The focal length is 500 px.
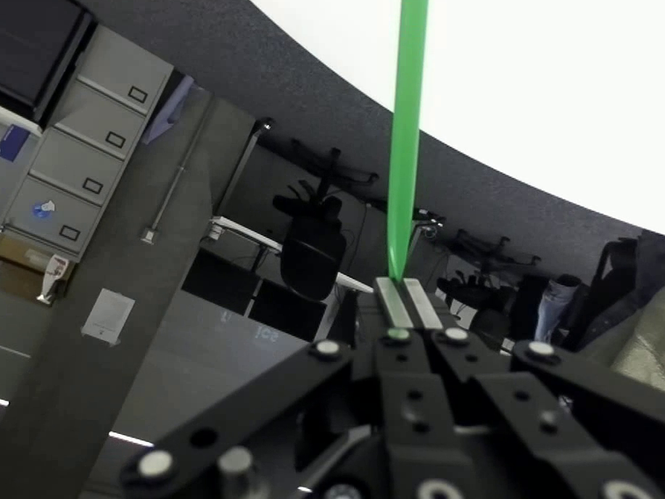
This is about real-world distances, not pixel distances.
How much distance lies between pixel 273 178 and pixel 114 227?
123.2cm

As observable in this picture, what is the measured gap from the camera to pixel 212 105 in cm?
314.2

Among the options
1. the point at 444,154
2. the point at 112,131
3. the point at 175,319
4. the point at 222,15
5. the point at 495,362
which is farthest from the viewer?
the point at 175,319

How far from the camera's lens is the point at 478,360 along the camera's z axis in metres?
0.120

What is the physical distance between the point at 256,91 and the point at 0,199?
1824 millimetres

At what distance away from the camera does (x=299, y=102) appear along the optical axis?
2.795 m

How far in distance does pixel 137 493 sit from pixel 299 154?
360.6cm

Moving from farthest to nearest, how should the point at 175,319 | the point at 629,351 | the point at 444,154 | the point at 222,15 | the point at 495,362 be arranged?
the point at 175,319 > the point at 444,154 > the point at 222,15 > the point at 629,351 > the point at 495,362

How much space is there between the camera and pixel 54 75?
98.70 inches

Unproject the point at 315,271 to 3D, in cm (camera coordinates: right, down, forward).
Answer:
(-11.4, 14.1, 317.5)

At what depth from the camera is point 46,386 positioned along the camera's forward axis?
2.884 meters

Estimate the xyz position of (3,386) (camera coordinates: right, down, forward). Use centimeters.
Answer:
(-221.2, 92.4, 319.7)

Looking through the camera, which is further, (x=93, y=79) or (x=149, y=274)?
(x=149, y=274)

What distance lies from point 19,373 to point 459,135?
359.5cm

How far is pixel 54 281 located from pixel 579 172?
2975mm

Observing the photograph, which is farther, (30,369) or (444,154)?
(30,369)

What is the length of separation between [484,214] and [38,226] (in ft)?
8.955

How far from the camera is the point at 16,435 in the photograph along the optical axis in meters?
2.842

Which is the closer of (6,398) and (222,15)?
(222,15)

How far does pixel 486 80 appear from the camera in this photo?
489 millimetres

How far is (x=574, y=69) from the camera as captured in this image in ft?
1.389

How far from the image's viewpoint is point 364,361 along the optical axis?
4.70 inches

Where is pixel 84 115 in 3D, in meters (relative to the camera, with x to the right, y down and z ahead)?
(-1.420, -0.767, 2.759)
